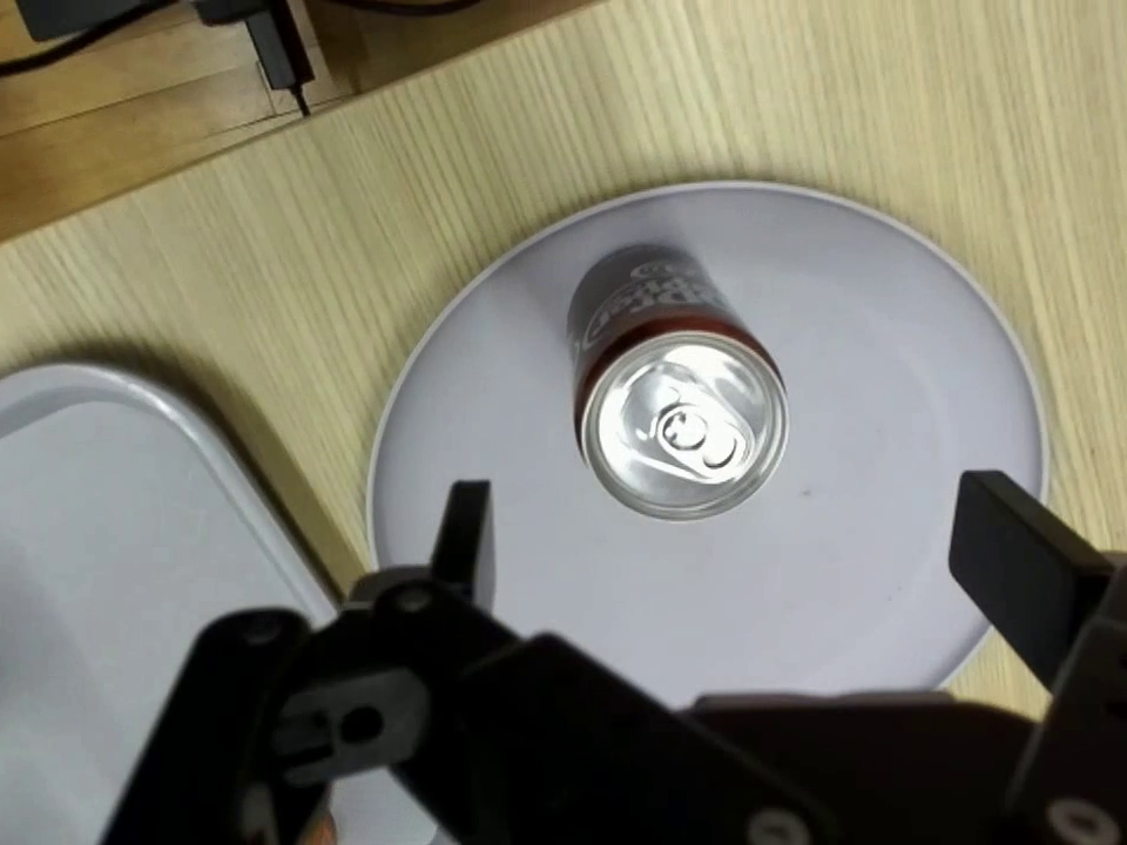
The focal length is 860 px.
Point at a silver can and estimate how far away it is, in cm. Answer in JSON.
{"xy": [682, 420], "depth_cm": 22.3}
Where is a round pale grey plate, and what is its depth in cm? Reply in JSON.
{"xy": [793, 594], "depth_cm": 36.7}
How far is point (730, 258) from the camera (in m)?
0.311
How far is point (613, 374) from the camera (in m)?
0.219
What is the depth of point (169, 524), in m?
0.348
